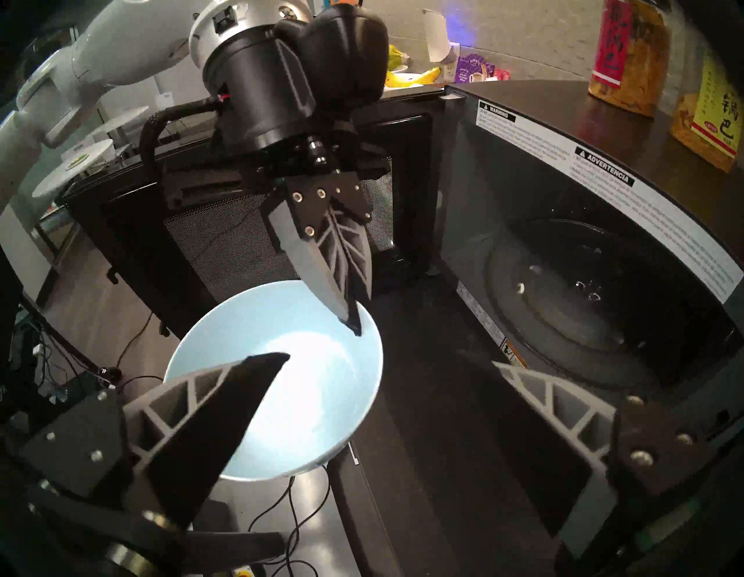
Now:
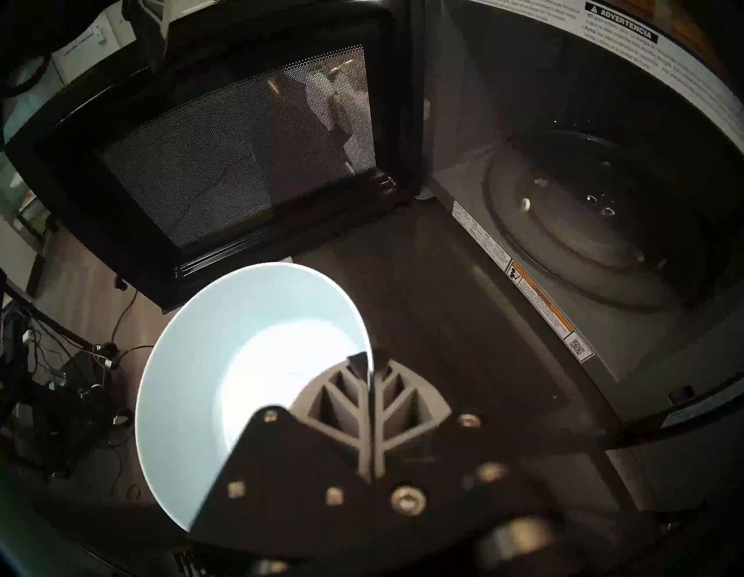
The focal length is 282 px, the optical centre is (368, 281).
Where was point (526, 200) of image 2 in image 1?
[521, 285]
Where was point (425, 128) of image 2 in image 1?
[437, 220]
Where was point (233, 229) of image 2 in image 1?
hidden
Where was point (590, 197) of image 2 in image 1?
[578, 283]
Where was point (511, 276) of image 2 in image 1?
[504, 351]
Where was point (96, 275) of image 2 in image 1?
[108, 298]
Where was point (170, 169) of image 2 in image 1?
[224, 241]
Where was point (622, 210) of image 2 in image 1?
[608, 296]
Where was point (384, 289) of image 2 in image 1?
[392, 354]
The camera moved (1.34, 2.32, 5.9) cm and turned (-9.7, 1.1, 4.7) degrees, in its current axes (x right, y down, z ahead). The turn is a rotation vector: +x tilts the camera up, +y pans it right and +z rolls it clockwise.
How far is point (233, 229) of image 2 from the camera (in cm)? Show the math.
Same point in image 1: hidden, so can't triangulate
Estimated depth ≈ 34.9 cm
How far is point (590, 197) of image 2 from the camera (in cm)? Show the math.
Same point in image 1: (578, 283)
Lens distortion: too large to triangulate
Estimated depth ≈ 34.9 cm
